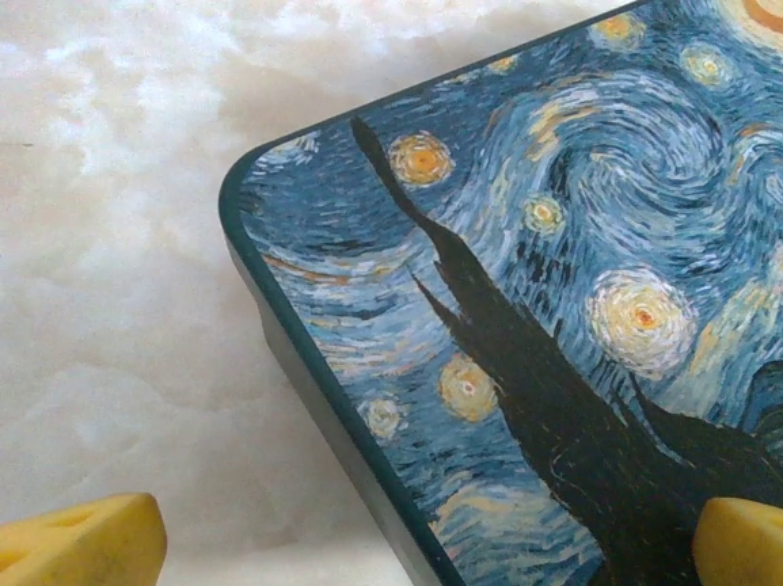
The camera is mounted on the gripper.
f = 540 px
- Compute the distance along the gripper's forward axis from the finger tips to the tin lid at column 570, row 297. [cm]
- 2.9 cm.
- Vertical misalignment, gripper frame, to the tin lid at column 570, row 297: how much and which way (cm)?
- 3.1 cm up.
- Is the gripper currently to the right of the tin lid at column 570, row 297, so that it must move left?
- No.
